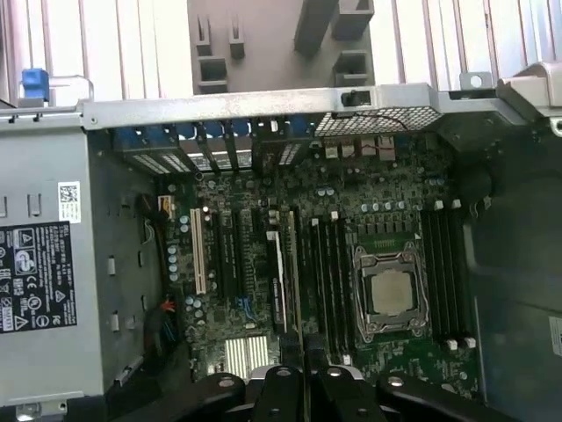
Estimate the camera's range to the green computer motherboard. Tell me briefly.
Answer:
37.4 centimeters.
